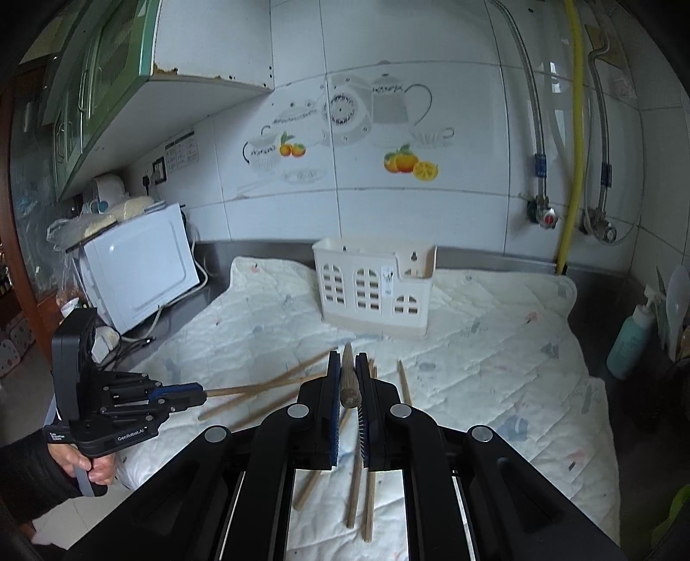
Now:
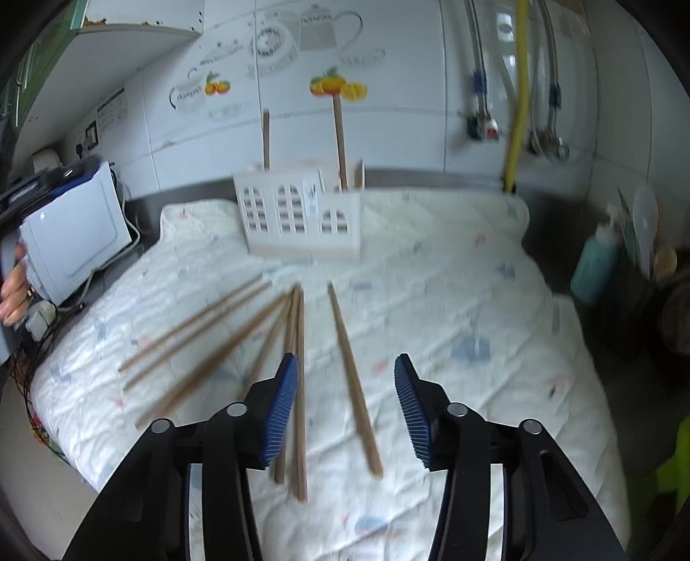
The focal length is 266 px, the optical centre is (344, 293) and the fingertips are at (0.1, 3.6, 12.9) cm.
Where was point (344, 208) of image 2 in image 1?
[416, 294]
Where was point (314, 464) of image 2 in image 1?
[379, 515]
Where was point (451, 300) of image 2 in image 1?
[501, 382]
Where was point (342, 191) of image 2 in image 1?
[415, 277]
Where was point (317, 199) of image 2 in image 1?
[393, 284]
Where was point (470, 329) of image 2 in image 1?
[513, 410]
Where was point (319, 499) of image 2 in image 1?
[380, 540]
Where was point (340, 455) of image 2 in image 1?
[400, 508]
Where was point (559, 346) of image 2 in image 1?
[586, 425]
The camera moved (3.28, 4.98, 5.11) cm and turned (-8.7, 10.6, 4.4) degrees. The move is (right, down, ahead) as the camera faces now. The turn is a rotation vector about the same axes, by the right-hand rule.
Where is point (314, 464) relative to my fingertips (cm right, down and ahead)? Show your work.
Same point in image 1: (379, 515)
Lens distortion: too large to triangulate
Depth by eye ≈ 16.6 cm
Right of the camera ≈ -2.2 cm
Down from the camera ≈ 12.6 cm
Offset = (right, down, depth) - fingertips = (-2.2, 12.6, 16.6) - (0.1, 3.6, 12.9) = (-2.3, 9.0, 3.7) cm
Between the fingers? no
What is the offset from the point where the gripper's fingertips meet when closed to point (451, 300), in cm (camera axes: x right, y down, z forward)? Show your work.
Same point in image 1: (501, 382)
Lens distortion: too large to triangulate
Depth by eye ≈ 30.8 cm
Right of the camera ≈ 13.2 cm
Down from the camera ≈ 0.8 cm
Offset = (right, down, depth) - fingertips = (13.2, 0.8, 30.8) - (0.1, 3.6, 12.9) = (13.1, -2.8, 17.9) cm
Between the fingers? no
